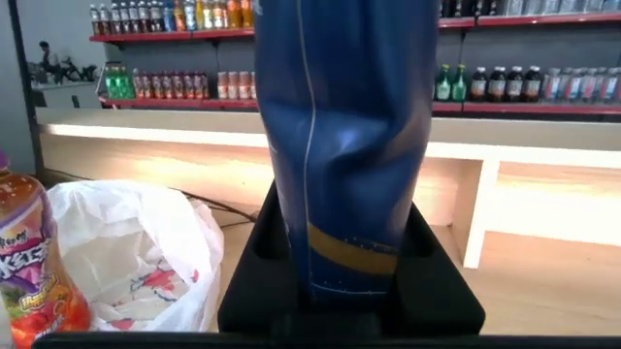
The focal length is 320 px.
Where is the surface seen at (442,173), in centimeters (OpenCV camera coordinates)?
(21.5, -0.2, 49.6)

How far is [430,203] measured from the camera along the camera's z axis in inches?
20.66

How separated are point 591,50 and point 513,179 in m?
1.578

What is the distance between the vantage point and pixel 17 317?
1.020 feet

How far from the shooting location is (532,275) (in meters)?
0.422

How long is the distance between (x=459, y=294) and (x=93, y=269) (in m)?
0.508

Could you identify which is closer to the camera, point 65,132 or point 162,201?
point 162,201

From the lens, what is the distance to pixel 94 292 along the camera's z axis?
0.406 meters

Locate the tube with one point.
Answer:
(340, 146)

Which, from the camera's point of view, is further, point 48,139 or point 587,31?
point 587,31

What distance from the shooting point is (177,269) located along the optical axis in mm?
431

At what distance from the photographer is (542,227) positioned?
477mm

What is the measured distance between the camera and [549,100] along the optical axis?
149.0cm

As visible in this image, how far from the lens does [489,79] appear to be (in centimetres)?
156.9

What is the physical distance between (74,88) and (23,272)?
325.0cm

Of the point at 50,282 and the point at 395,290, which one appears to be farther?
the point at 50,282

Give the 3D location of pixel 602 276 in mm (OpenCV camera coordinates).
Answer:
(394, 137, 415)

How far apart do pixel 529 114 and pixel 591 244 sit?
4.254 ft
